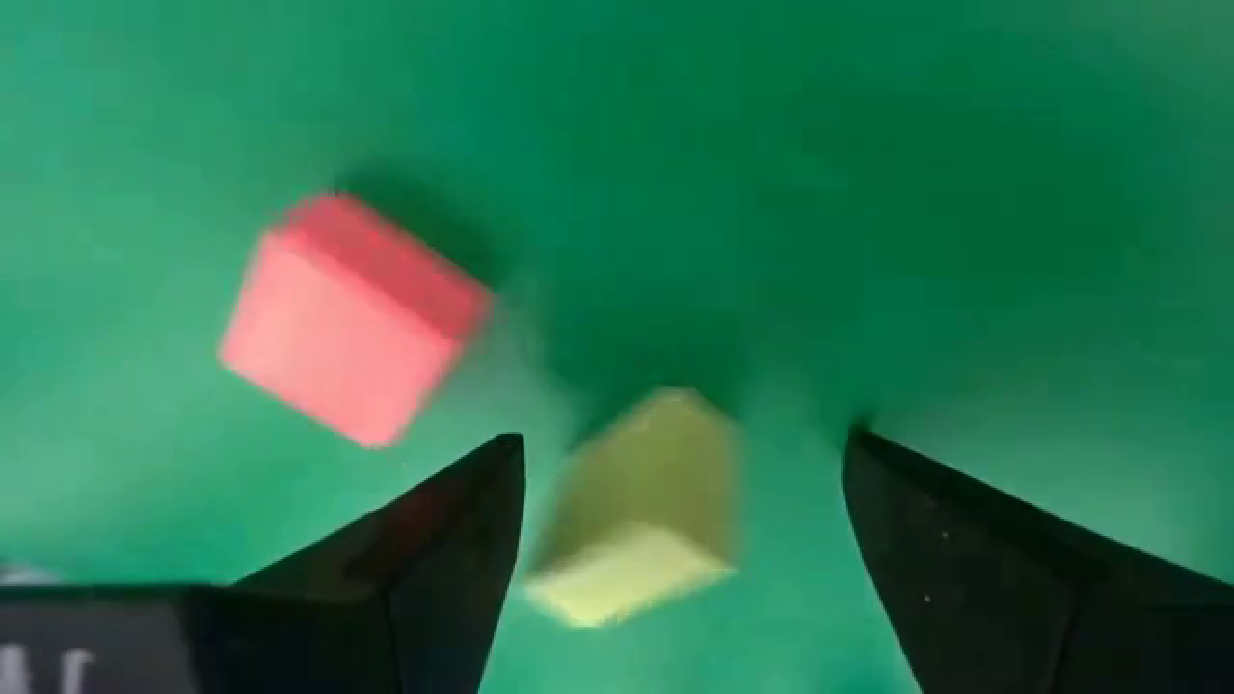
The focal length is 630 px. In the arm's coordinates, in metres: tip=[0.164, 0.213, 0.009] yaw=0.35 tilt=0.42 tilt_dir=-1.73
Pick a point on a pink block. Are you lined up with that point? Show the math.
Pink block: pixel (349, 317)
Where the gripper would land: (680, 455)
Error right in the picture ≈ -0.050 m
Error up in the picture ≈ 0.028 m
Picture right, in the arm's axes = (cos(yaw), sin(yaw)) = (cos(0.35), sin(0.35)) = (0.939, 0.343)
Picture up, in the arm's axes = (-sin(yaw), cos(yaw)) = (-0.343, 0.939)
Move = error right · picture right + error up · picture up = -0.050 · (0.939, 0.343) + 0.028 · (-0.343, 0.939) = (-0.057, 0.009) m
Target = tip + move = (0.164, 0.213) + (-0.057, 0.009) = (0.107, 0.222) m
Distance to move = √((-0.057)² + 0.009²) = 0.058 m
Lined up (within 0.02 m)? 0.058 ≥ 0.02, so no
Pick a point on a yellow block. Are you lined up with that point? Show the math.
Yellow block: pixel (646, 506)
Where the gripper would land: (680, 455)
Error right in the picture ≈ -0.002 m
Error up in the picture ≈ 0.011 m (measured in the arm's xy plane; from this camera angle, the point appears below the landing spot)
Picture right, in the arm's axes = (cos(yaw), sin(yaw)) = (cos(0.35), sin(0.35)) = (0.939, 0.343)
Picture up, in the arm's axes = (-sin(yaw), cos(yaw)) = (-0.343, 0.939)
Move = error right · picture right + error up · picture up = -0.002 · (0.939, 0.343) + 0.011 · (-0.343, 0.939) = (-0.006, 0.010) m
Target = tip + move = (0.164, 0.213) + (-0.006, 0.010) = (0.158, 0.223) m
Distance to move = √((-0.006)² + 0.010²) = 0.012 m
Lined up (within 0.02 m)? 0.012 < 0.02, so yes
